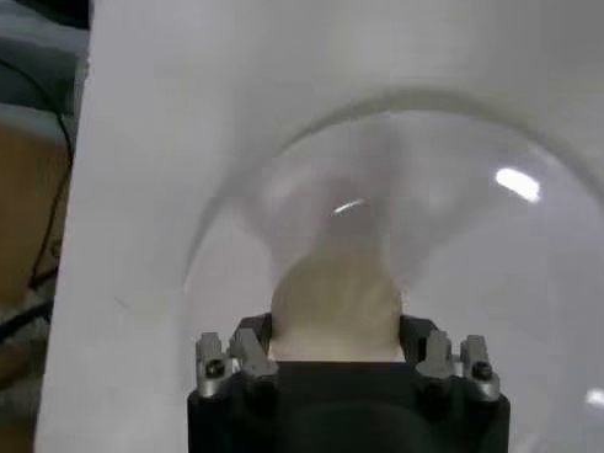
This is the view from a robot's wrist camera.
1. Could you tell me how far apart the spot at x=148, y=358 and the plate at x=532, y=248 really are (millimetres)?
Around 288 millimetres.
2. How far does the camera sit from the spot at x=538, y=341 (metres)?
Around 0.286 metres.
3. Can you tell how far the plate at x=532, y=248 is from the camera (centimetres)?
Around 27.8 centimetres.
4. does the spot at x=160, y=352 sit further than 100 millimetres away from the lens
Yes.
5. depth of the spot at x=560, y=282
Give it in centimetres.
Around 27.8 centimetres.
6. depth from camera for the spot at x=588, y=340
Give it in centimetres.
Around 27.9 centimetres.
